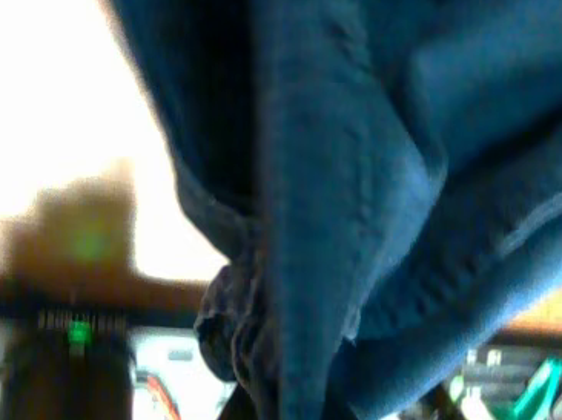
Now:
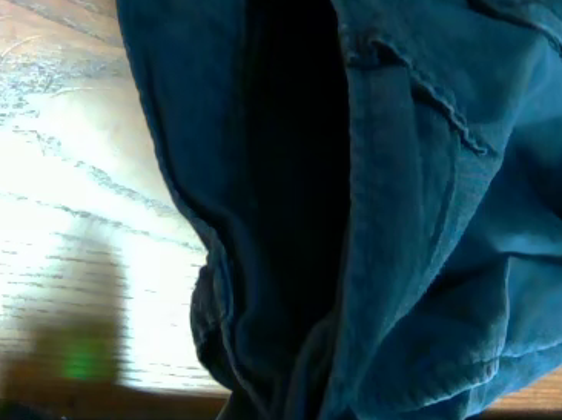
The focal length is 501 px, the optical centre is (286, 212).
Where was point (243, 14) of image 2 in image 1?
out of view
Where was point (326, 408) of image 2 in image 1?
on the gripper
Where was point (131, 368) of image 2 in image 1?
[142, 252]
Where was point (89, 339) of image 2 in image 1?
[99, 217]
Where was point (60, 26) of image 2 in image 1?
out of view
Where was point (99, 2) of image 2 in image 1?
out of view
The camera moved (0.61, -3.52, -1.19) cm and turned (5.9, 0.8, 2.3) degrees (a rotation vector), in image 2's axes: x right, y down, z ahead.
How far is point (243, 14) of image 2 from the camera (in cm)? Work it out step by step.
Match in image 1: out of view, so can't triangulate
Depth by eye ~ 17.6 cm
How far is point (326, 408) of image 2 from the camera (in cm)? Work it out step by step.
Match in image 1: it moves with the camera, so can't triangulate
Depth by eye ~ 7.1 cm
